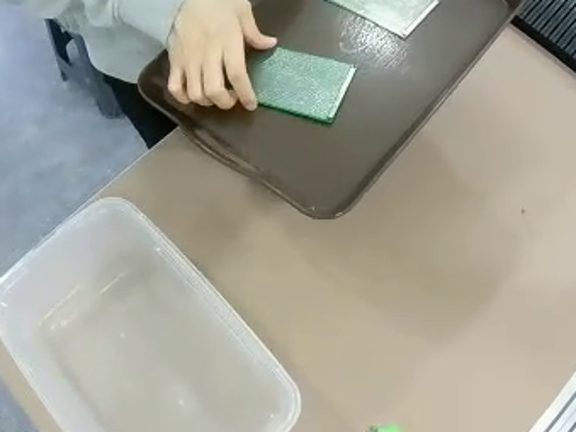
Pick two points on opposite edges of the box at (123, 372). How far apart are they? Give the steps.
Real span ≈ 21.5 cm
Opposite edges: (59, 427), (219, 292)
Apparent span = √((219 - 59)² + (427 - 292)²) = 209 px
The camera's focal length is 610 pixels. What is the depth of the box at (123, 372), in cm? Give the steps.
Distance = focal length · real span / apparent span = 610 · 21.5 / 209 = 62.8 cm
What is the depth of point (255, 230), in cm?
75.0
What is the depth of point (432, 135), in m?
0.770
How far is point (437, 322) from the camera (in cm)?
68.5
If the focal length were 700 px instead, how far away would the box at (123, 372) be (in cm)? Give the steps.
Distance = focal length · real span / apparent span = 700 · 21.5 / 209 = 72.0 cm
